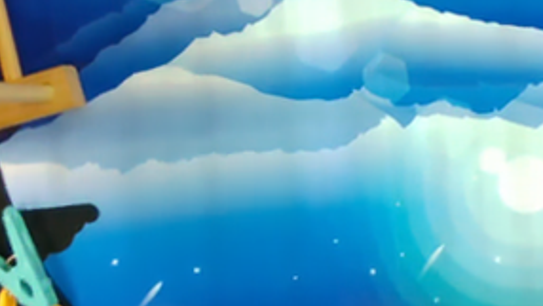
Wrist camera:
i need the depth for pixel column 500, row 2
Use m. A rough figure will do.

0.42 m

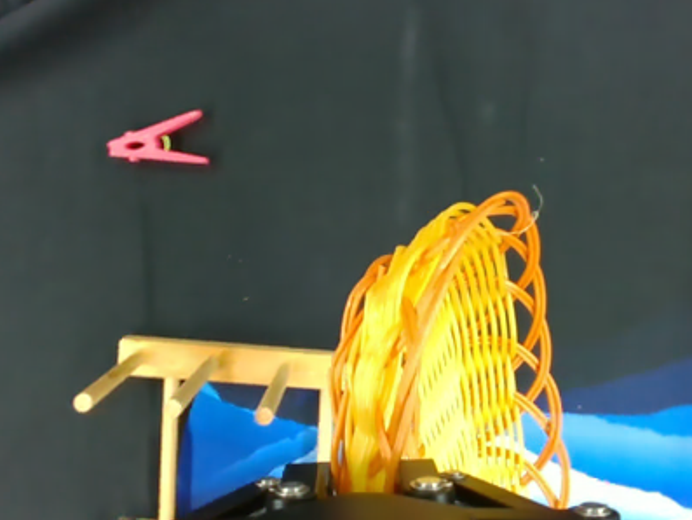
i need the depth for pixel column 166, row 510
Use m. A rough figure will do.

0.48 m

